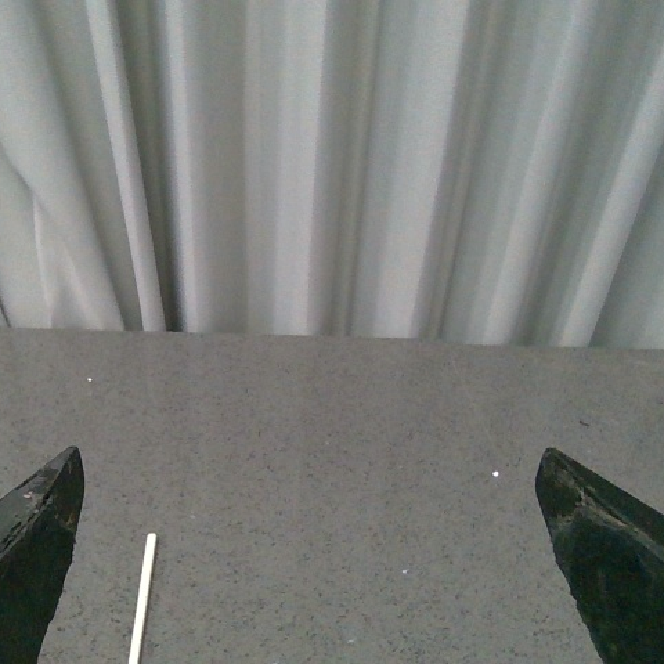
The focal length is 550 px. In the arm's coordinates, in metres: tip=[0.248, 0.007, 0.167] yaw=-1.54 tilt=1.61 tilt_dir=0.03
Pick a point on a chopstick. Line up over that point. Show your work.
Chopstick: pixel (144, 599)
Going straight down, the gripper lands: below the image
Offset right in the image ≈ -0.092 m
Offset up in the image ≈ 0.179 m
Image right, in the arm's axes = (cos(yaw), sin(yaw)) = (cos(-1.54), sin(-1.54)) = (0.031, -1.000)
Image up, in the arm's axes = (-sin(yaw), cos(yaw)) = (1.000, 0.031)
Move = offset right × image right + offset up × image up = -0.092 × (0.031, -1.000) + 0.179 × (1.000, 0.031) = (0.176, 0.098) m
Target = tip + move = (0.248, 0.007) + (0.176, 0.098) = (0.424, 0.105) m
Length of the move = √(0.176² + 0.098²) = 0.201 m
Lined up already (within 0.02 m)? 0.201 ≥ 0.02, so no
